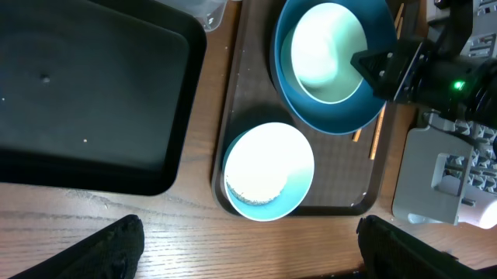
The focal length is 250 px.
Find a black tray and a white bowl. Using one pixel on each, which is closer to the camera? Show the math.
Black tray: pixel (102, 56), depth ~ 25.3 cm
White bowl: pixel (324, 39), depth ~ 34.6 cm
Comparison: 25.3 < 34.6
Answer: black tray
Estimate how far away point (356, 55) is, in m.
0.328
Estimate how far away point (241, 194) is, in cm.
32.4
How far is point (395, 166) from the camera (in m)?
0.458
